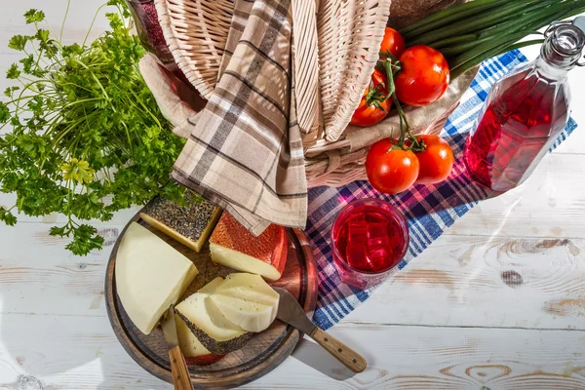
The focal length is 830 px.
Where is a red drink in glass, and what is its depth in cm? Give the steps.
Position in the image: (369, 242)
Edges: (355, 286), (381, 201)
Size in pixels = √((381 − 355)² + (286 − 201)²) = 89 px
Real size ≈ 10.9 cm
Depth = focal length × real size ÷ size in pixels = 830 × 10.9 ÷ 89 = 101.7 cm
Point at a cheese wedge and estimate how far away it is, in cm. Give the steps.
Position in the image: (149, 276)
Edges: (144, 227), (149, 332)
Size in pixels = √((149 − 144)² + (332 − 227)²) = 105 px
Real size ≈ 12.7 cm
Depth = focal length × real size ÷ size in pixels = 830 × 12.7 ÷ 105 = 100.4 cm
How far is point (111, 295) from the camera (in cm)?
101.5
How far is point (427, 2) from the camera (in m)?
0.924
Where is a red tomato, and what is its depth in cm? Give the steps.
Position in the image: (421, 76)
Edges: (411, 104), (431, 48)
Size in pixels = √((431 − 411)² + (104 − 48)²) = 59 px
Real size ≈ 6.4 cm
Depth = focal length × real size ÷ size in pixels = 830 × 6.4 ÷ 59 = 90.0 cm
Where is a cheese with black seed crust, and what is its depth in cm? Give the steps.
Position in the image: (212, 322)
Edges: (190, 295), (235, 349)
Size in pixels = √((235 − 190)² + (349 − 295)²) = 70 px
Real size ≈ 8.3 cm
Depth = focal length × real size ÷ size in pixels = 830 × 8.3 ÷ 70 = 98.4 cm
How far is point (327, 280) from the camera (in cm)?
104.9
